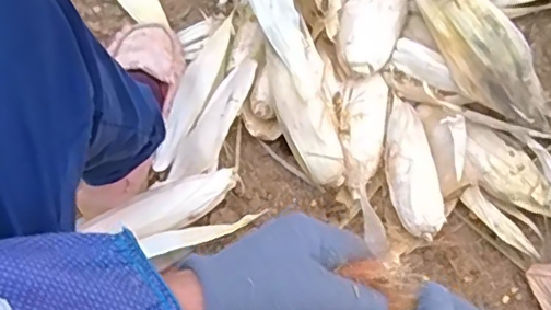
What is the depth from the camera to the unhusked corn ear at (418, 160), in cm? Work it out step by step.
Edge pixels: (394, 95), (426, 239)
True span across the line of sight ~ 17.9 cm
Apparent span = sqrt((426 - 394)**2 + (239 - 95)**2) = 148 px
Focal length ~ 630 px
Depth = focal length * true span / apparent span = 630 * 17.9 / 148 = 76.2 cm
